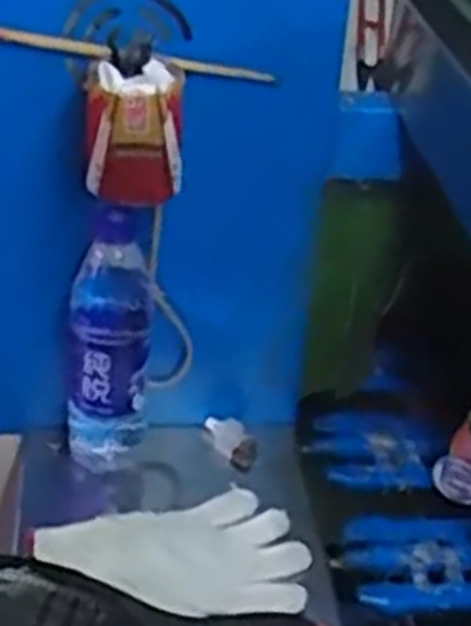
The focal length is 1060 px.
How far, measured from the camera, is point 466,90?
0.65 meters

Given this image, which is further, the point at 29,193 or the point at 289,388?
the point at 289,388

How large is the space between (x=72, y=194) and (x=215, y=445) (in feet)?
0.80

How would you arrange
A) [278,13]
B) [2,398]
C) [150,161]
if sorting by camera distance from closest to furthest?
[150,161]
[278,13]
[2,398]

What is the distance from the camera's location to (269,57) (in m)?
0.83

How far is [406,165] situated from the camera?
0.81 metres

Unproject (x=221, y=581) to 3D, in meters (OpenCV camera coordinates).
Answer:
(-0.010, 0.197, 0.779)

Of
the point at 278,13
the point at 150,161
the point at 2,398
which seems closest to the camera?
the point at 150,161

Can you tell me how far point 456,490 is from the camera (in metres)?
0.91

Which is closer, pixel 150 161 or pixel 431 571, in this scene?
pixel 150 161

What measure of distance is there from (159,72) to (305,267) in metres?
0.24

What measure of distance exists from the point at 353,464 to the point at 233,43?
0.38 metres

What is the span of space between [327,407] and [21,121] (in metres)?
0.39

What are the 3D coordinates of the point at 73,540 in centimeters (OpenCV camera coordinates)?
(-11.7, 16.6, 78.0)

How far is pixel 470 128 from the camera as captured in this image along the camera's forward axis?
0.64 metres

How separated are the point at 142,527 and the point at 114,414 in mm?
95

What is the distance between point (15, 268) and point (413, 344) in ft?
1.33

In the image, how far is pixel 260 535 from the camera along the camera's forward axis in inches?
32.11

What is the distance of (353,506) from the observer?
0.93 metres

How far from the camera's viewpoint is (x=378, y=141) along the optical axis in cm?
80.9

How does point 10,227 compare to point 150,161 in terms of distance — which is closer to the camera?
point 150,161

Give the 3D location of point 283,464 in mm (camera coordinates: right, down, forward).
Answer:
(42, 134, 933)

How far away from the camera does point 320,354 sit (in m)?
0.99
